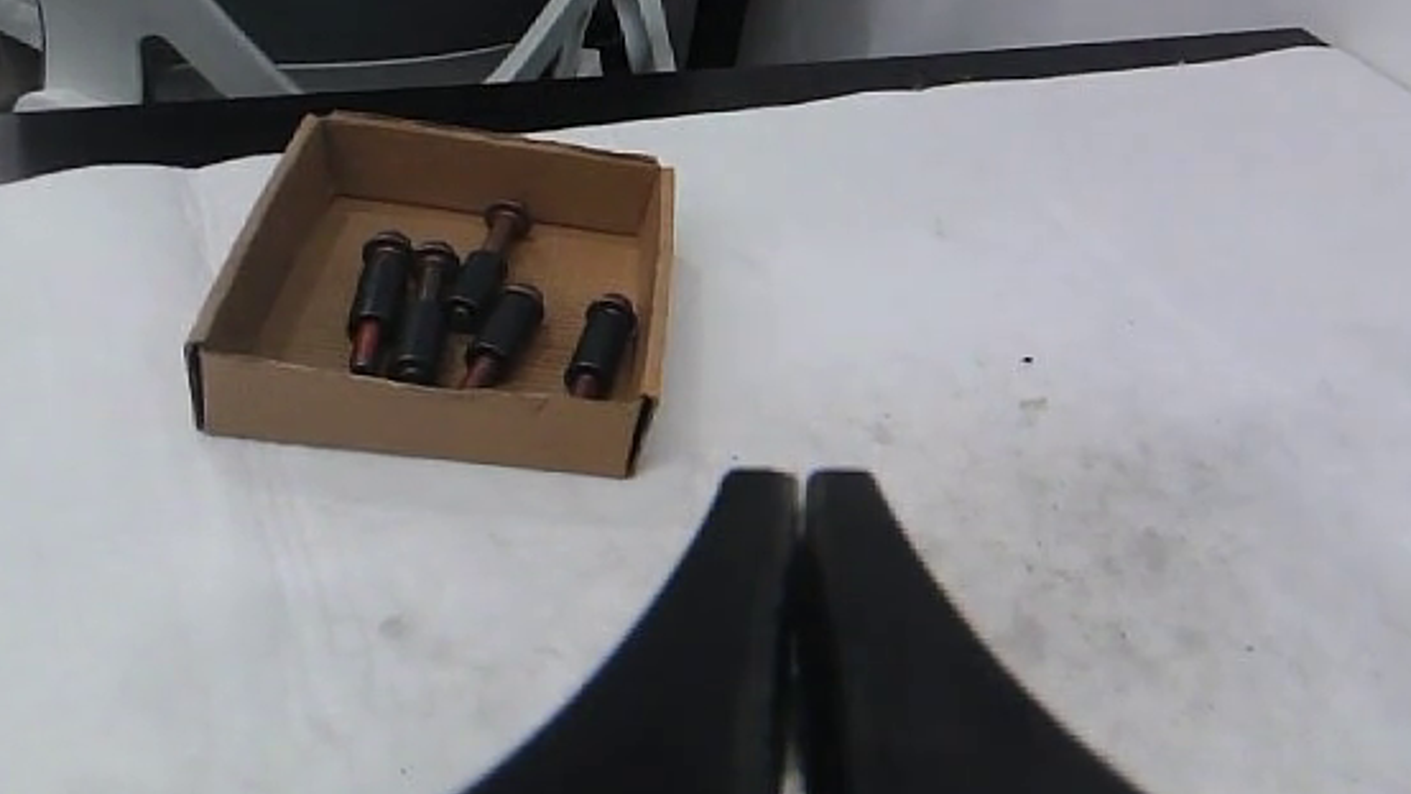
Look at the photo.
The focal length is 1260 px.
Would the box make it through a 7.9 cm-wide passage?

no

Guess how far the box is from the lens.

47.8 cm

